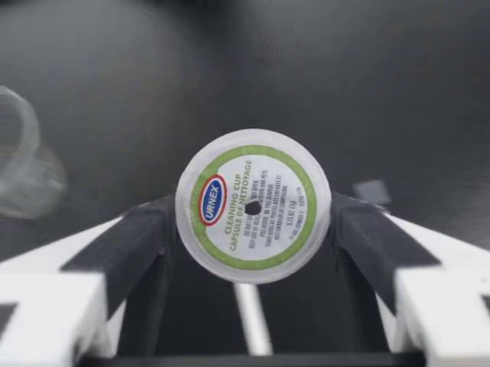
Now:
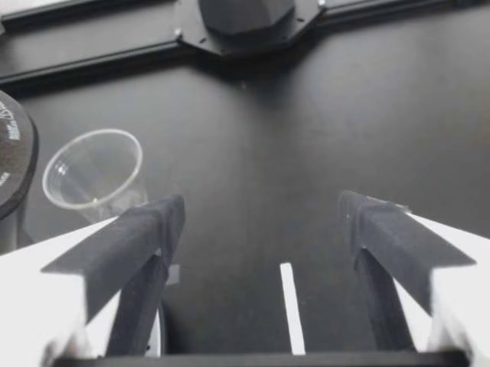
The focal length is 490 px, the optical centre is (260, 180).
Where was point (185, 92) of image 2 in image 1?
[95, 18]
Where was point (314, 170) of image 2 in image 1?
[262, 118]
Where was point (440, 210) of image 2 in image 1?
[421, 163]
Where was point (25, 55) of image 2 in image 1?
out of view
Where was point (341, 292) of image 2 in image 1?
[303, 280]
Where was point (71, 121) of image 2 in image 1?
out of view
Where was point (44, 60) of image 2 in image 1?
out of view
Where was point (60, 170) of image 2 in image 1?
out of view
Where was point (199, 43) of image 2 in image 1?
out of view
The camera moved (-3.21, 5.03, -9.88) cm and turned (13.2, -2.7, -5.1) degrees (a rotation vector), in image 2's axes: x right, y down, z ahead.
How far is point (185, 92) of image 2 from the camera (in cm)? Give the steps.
Match in image 1: (95, 18)
Lens distortion: small
Without the rotation = (95, 18) rotated by (-13.2, 2.7, 5.1) degrees = (137, 126)
Disparity in x = 137 - 185 = -48 px
Pixels from centre = 137 - 260 = -123 px
Depth = (focal length * move right - pixels from centre * move ahead) / disparity = (490 * (-3.21) - (-123) * (-9.88)) / (-48) = (-1572.9 - 1215.24) / (-48) = -2788.14 / (-48) = 58.1 cm
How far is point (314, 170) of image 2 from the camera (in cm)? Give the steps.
Match in image 1: (262, 118)
Lens distortion: small
Without the rotation = (262, 118) rotated by (-13.2, 2.7, 5.1) degrees = (286, 233)
Disparity in y = 233 - 170 = 63 px
Pixels from centre = 233 - 180 = 53 px
Depth = (focal length * move down - pixels from centre * move ahead) / disparity = (490 * 5.03 - 53 * (-9.88)) / 63 = (2464.7 - (-523.64)) / 63 = 2988.34 / 63 = 47.4 cm
